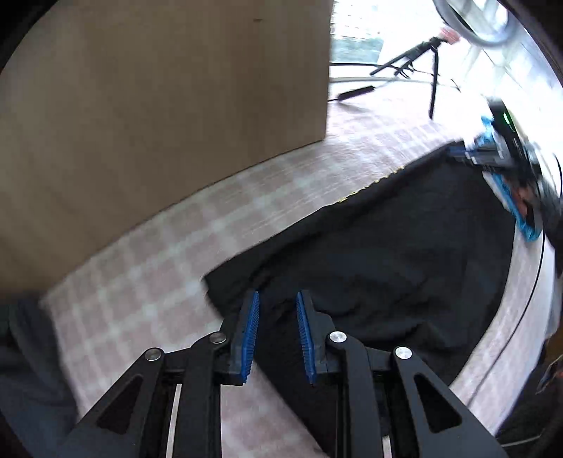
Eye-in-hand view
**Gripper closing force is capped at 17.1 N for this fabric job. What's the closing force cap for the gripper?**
The gripper's closing force is capped at 17.1 N.

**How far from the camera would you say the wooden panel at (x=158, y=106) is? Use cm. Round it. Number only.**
13

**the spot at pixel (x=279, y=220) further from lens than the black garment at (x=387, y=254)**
yep

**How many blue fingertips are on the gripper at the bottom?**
Two

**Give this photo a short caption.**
Gripper above dark fabric on checked cloth

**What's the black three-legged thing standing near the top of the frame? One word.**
Tripod

